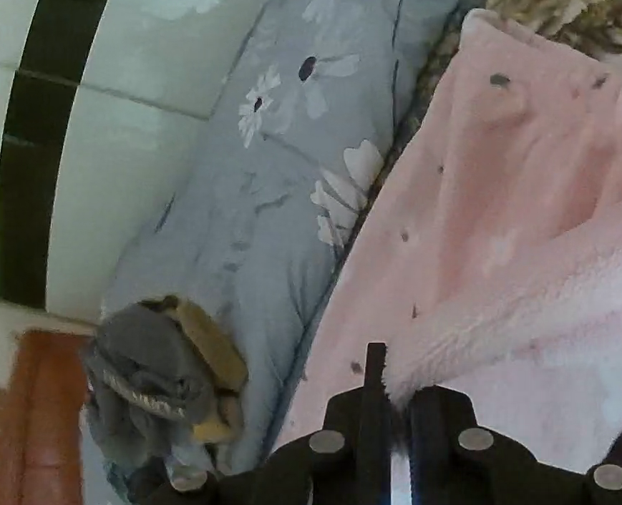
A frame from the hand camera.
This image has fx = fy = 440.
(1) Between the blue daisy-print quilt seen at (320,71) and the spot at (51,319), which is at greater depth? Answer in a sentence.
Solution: For the blue daisy-print quilt seen at (320,71) versus the spot at (51,319), the deeper object is the spot at (51,319).
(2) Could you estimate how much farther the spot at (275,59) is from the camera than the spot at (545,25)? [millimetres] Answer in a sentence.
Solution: The distance from the camera to the spot at (275,59) exceeds that to the spot at (545,25) by 537 millimetres.
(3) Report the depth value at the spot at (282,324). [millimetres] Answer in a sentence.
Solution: Along the camera's viewing axis, the spot at (282,324) is 521 millimetres out.
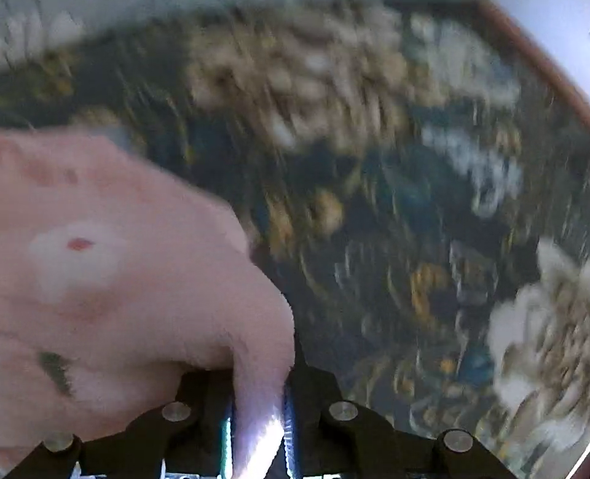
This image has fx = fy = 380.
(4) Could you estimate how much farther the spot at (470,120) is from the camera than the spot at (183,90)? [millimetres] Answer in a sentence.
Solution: The distance from the camera to the spot at (470,120) exceeds that to the spot at (183,90) by 79 millimetres.
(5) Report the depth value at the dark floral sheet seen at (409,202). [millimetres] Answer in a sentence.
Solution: Along the camera's viewing axis, the dark floral sheet seen at (409,202) is 314 millimetres out.
